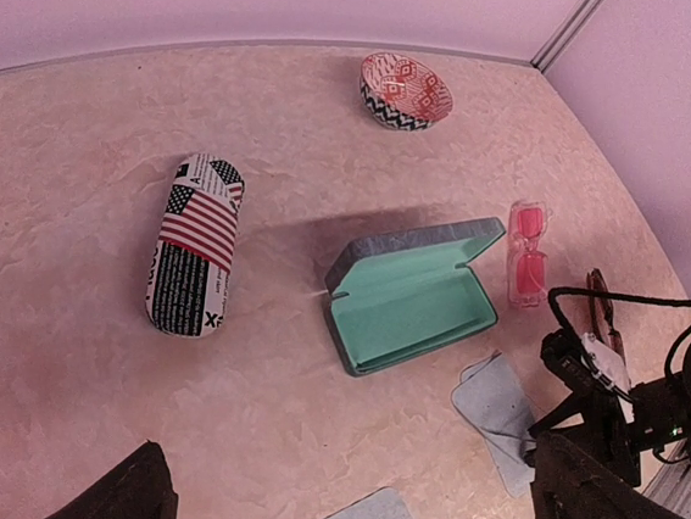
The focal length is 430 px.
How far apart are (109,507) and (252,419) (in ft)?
0.792

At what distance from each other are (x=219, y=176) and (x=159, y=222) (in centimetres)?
6.7

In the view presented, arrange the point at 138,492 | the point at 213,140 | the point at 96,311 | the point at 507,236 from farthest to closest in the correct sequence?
the point at 507,236 → the point at 213,140 → the point at 96,311 → the point at 138,492

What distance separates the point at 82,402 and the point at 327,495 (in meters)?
0.191

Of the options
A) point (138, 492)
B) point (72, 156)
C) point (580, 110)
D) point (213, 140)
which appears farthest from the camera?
point (580, 110)

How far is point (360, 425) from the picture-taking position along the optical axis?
321 mm

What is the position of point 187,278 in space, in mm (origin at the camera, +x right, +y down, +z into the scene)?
(-112, 14, 292)

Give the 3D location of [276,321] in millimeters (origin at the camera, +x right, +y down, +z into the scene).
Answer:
(-56, 49, 340)

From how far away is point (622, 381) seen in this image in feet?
0.923

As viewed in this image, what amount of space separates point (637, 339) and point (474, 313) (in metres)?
0.295

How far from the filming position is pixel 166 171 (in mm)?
370

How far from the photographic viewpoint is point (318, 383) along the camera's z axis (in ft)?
1.075

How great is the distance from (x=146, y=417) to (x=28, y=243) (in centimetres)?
17.7

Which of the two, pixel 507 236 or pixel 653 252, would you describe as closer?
pixel 507 236

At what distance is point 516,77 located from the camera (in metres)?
0.719

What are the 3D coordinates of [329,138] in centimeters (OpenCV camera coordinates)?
(-1.7, -13.3, 46.1)

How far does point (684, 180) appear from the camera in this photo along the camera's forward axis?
62.5cm

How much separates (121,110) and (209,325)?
0.258m

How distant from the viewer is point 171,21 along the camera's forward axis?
0.443 m

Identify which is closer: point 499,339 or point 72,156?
point 72,156

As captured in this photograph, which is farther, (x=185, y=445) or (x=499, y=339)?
(x=499, y=339)

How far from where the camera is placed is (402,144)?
1.634 ft

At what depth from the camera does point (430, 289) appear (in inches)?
15.82
